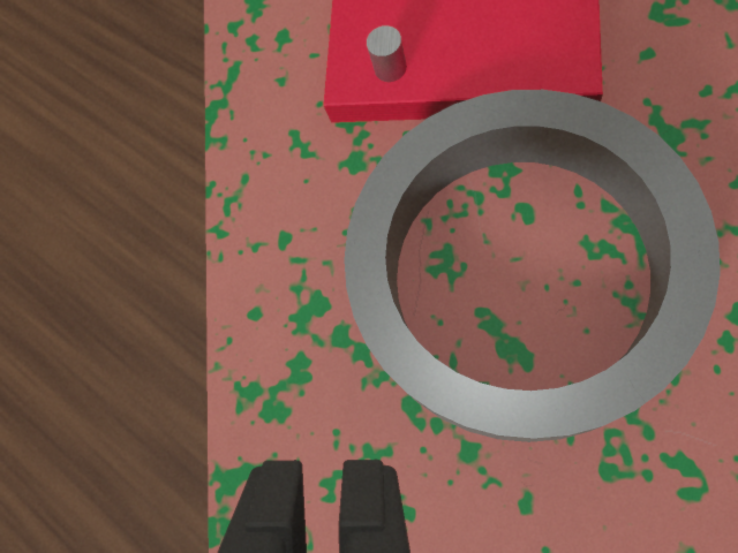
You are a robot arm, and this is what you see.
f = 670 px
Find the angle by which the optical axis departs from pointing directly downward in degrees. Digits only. 19
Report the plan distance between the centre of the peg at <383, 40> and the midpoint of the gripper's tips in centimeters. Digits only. 13.4
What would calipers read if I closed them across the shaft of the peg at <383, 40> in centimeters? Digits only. 1.1
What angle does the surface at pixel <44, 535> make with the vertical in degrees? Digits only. 90
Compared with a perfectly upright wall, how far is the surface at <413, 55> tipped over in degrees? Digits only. 90
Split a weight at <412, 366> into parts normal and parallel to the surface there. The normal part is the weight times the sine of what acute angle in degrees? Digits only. 90
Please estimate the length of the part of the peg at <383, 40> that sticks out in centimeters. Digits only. 1.5
